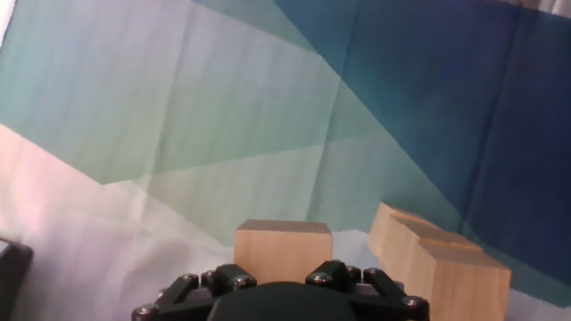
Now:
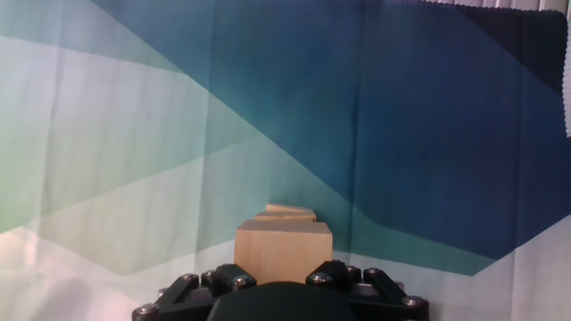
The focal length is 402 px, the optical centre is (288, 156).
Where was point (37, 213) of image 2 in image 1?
[148, 171]
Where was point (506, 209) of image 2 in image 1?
out of view
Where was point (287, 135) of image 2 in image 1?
[412, 139]
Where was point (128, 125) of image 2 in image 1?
[253, 98]
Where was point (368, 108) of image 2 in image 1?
[501, 126]
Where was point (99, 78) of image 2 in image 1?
[230, 43]
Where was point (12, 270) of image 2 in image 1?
[115, 222]
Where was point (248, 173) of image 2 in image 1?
[365, 169]
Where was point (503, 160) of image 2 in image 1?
out of view
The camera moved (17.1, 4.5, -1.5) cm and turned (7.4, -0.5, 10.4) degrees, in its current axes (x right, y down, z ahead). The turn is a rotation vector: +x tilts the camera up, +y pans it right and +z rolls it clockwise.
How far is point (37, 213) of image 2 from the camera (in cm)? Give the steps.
In image 1: (148, 171)
Lens distortion: small
Corrected for the turn = (148, 171) rotated by (-7.4, 0.5, -10.4) degrees = (159, 248)
Disparity in x = 159 - 37 = 122 px
Pixels from centre = 159 - 288 = -129 px
Depth = (focal length * move right - pixels from centre * move ahead) / disparity = (402 * 17.1 - (-129) * (-1.5)) / 122 = (6874.2 - 193.5) / 122 = 6680.7 / 122 = 54.8 cm
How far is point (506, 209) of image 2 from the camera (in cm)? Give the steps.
In image 1: out of view, so can't triangulate
Estimated depth ≈ 54.3 cm
